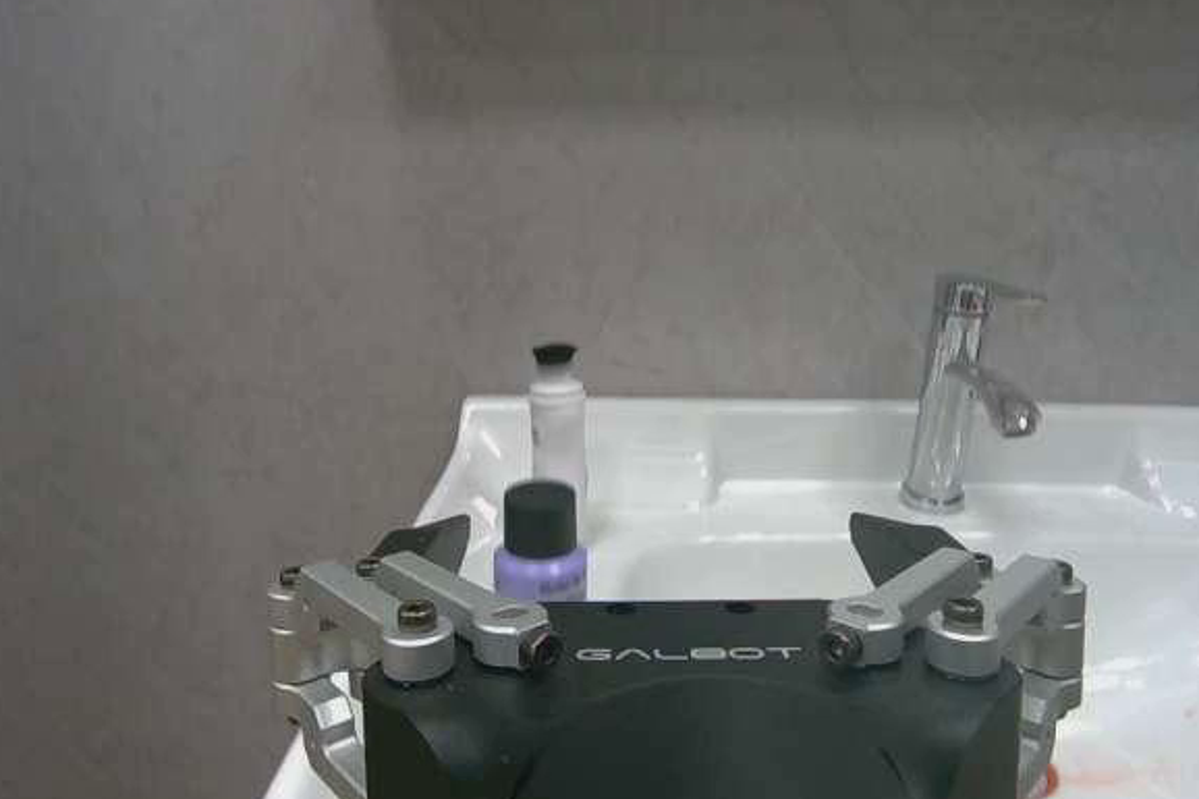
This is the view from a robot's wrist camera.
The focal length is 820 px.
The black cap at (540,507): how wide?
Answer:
0.032 meters
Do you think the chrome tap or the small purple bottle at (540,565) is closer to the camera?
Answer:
The small purple bottle
